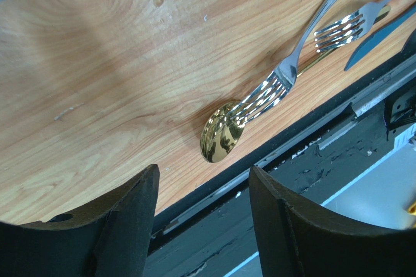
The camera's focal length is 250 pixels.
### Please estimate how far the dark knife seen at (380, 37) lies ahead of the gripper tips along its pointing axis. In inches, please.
5.6 inches in the pointing direction.

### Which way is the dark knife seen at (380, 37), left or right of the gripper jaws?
Easy: right.

